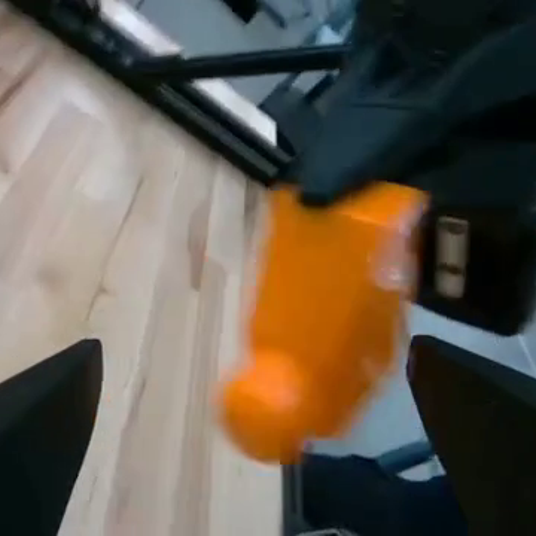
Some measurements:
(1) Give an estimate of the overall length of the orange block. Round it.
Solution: The span of the orange block along its longest direction is 7 cm.
